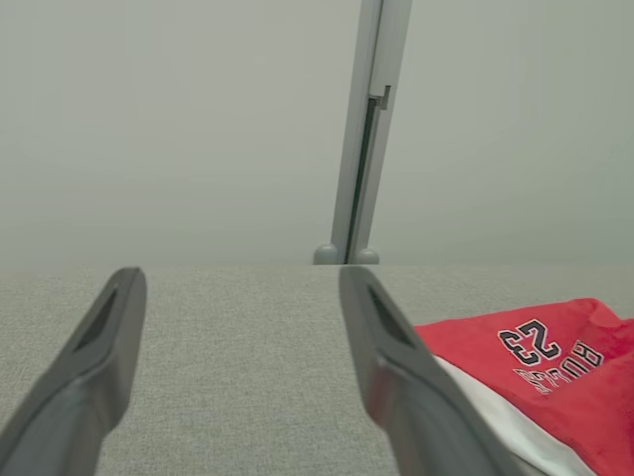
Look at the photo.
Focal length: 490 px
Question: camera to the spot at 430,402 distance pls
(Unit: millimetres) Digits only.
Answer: 73

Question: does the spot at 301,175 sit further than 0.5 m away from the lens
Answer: yes

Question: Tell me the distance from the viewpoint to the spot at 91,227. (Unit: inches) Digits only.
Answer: 29.6

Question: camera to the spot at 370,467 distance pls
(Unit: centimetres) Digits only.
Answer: 27.1

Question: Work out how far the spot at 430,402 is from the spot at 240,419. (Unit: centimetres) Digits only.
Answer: 24.3

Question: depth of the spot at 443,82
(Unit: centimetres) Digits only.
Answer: 75.4

